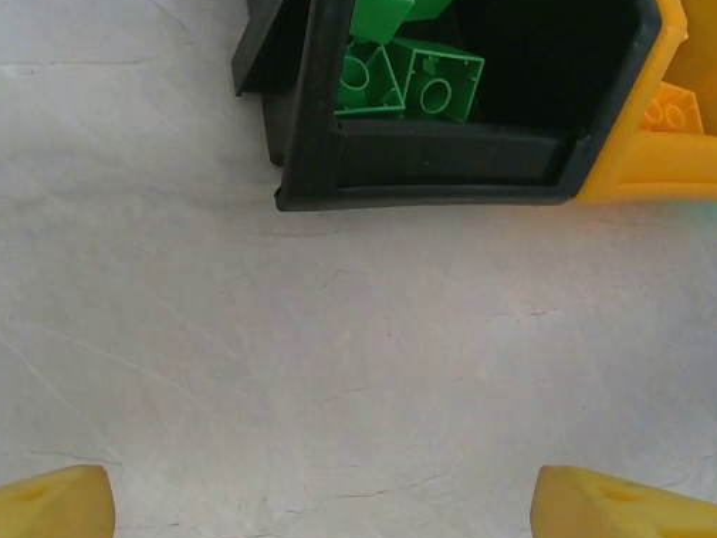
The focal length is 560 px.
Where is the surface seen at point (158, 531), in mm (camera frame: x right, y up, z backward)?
(-56, -74, -150)

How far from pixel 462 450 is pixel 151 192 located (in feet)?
0.462

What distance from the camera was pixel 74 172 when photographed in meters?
0.166

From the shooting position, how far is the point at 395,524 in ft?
0.603

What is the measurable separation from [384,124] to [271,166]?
0.163 ft

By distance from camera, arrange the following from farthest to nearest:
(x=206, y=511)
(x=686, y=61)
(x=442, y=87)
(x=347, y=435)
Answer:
(x=686, y=61) > (x=442, y=87) > (x=347, y=435) > (x=206, y=511)

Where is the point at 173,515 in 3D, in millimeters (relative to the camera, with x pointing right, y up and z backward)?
(-53, -71, -153)

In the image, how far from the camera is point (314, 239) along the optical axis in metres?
0.198

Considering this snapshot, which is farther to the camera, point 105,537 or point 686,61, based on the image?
point 686,61

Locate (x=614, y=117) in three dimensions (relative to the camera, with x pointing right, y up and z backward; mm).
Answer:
(89, 53, -202)

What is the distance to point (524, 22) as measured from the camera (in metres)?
0.230

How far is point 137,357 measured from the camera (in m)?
0.160

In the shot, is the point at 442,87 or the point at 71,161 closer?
the point at 71,161

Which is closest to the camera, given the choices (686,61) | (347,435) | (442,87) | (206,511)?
(206,511)

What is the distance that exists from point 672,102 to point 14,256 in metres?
0.291

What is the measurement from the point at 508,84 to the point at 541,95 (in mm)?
20

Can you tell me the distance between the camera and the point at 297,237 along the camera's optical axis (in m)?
0.195

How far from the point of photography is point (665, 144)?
0.230 metres

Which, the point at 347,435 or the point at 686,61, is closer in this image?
the point at 347,435

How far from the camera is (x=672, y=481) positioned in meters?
0.248

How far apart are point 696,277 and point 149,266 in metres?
0.267

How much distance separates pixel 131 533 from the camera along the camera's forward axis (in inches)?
5.79
